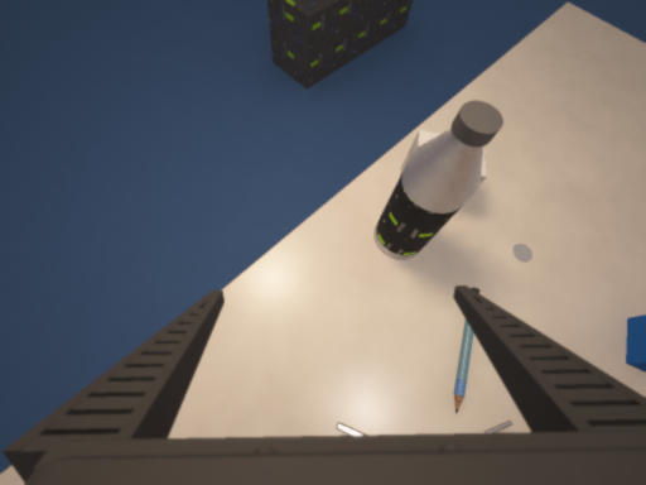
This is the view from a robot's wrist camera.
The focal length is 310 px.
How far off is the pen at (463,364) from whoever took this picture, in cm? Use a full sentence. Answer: Measured from the camera, the pen at (463,364) is 32.0 cm away.
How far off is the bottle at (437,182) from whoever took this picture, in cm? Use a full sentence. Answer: Measured from the camera, the bottle at (437,182) is 24.3 cm away.
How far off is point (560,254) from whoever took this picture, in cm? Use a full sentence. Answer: Measured from the camera, point (560,254) is 39.2 cm away.
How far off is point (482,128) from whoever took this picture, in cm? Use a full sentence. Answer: Measured from the camera, point (482,128) is 20.5 cm away.
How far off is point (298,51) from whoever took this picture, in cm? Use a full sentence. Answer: Measured from the camera, point (298,51) is 129.7 cm away.
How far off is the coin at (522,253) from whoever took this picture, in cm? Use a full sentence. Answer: Measured from the camera, the coin at (522,253) is 38.6 cm away.
